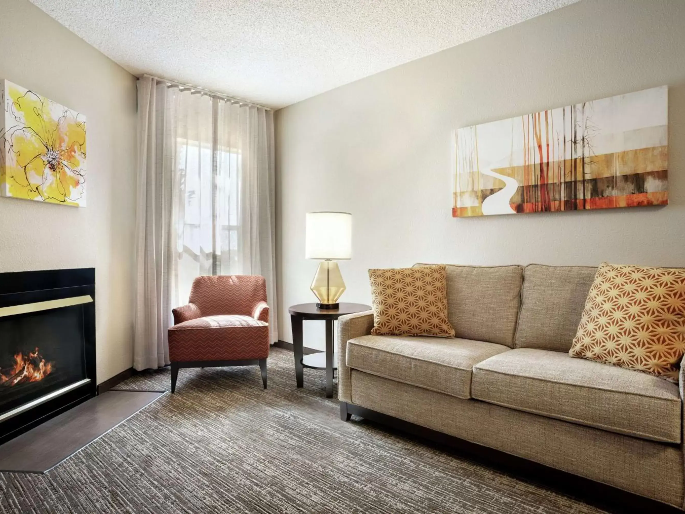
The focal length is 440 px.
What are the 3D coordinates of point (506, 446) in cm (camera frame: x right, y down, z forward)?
(74, 86, 198)

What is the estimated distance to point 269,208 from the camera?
450 cm

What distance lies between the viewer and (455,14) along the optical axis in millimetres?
2768

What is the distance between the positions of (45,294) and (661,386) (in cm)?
329

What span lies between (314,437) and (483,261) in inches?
64.5

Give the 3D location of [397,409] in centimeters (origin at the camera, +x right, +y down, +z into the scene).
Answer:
(30, 83, 238)

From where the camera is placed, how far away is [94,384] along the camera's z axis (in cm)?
317

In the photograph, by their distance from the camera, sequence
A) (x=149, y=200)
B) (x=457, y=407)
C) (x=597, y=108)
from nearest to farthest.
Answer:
1. (x=457, y=407)
2. (x=597, y=108)
3. (x=149, y=200)

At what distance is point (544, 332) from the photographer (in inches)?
95.7

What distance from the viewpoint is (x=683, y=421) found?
5.10ft

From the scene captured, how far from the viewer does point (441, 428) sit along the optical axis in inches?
86.8

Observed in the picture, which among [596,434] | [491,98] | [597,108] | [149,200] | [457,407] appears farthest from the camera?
[149,200]

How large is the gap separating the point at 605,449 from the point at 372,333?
1.34 meters

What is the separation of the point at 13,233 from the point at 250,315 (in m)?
1.79

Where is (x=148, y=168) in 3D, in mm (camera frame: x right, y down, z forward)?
(-1645, -752, 3729)

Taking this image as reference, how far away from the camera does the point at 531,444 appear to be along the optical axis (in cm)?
190

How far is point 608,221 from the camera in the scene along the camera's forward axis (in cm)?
253

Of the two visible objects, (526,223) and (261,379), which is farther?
(261,379)

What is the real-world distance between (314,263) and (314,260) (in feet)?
0.10

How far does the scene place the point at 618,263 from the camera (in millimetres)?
2501

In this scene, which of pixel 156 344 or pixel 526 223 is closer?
pixel 526 223

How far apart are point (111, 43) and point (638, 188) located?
3.59 meters

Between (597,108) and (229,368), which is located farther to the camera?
(229,368)
